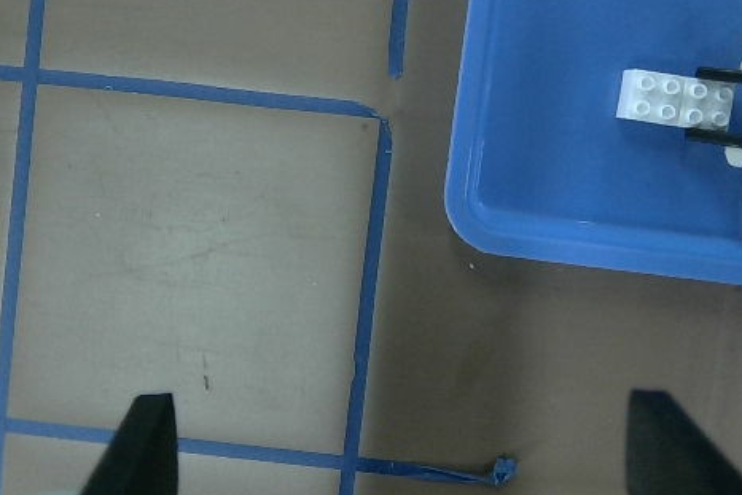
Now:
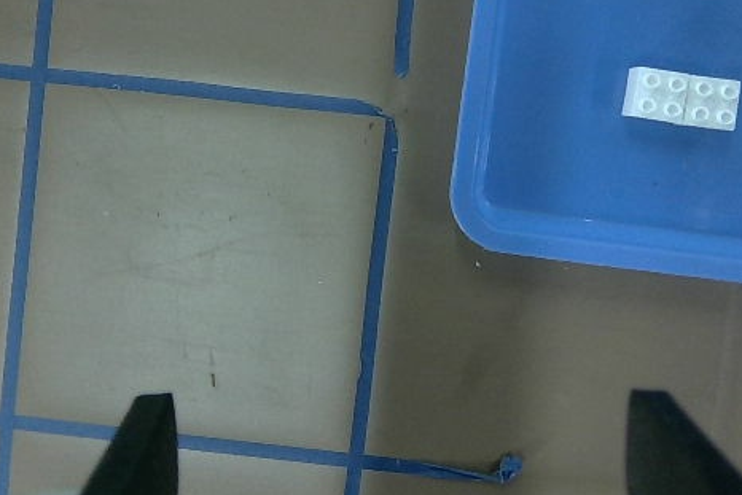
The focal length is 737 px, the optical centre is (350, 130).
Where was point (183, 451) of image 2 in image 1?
[180, 452]
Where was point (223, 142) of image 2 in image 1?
[216, 143]
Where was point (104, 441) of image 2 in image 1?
[98, 444]
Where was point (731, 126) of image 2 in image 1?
[725, 128]
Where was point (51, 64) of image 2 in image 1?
[43, 65]
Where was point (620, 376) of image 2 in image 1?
[616, 377]
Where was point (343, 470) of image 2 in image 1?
[336, 472]
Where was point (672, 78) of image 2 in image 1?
[667, 81]
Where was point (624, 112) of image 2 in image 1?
[619, 114]
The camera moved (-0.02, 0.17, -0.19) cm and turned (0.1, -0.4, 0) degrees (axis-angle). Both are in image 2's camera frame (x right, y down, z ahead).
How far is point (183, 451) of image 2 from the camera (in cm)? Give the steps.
In image 1: (180, 452)
Lens distortion: small
With the camera's turn undone = (180, 452) rotated by (-0.1, 0.4, 0) degrees = (185, 453)
Parallax in x = 185 − 183 = 2 px, too small to triangulate
Depth ≈ 50.5 cm
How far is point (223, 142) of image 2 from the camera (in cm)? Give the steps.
In image 1: (216, 143)
Lens distortion: small
With the camera's turn undone = (216, 143) rotated by (-0.1, 0.4, 0) degrees = (221, 144)
Parallax in x = 221 − 223 = -2 px, too small to triangulate
Depth ≈ 49.7 cm
